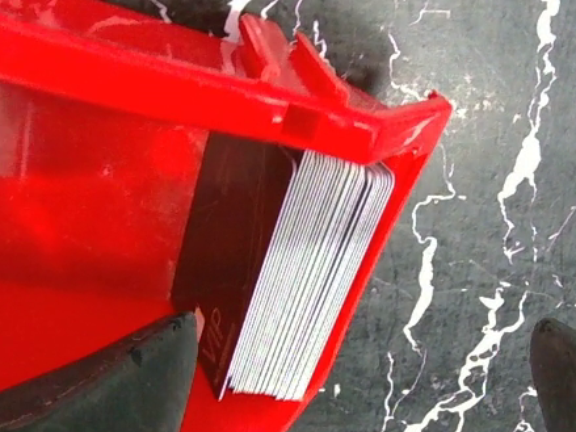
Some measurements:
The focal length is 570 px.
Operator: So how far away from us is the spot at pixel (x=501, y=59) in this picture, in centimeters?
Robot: 19.4 centimeters, roughly.
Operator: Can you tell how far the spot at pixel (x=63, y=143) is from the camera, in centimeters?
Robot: It's roughly 18.7 centimeters from the lens.
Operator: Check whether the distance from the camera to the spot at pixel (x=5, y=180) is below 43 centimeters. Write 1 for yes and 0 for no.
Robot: 1
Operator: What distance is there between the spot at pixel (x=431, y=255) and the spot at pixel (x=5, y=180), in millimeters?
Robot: I'd say 155 millimeters.
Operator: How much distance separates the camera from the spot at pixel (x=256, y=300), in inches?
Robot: Looks like 6.4 inches.
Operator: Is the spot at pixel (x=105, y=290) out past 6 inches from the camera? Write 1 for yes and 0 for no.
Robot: 1
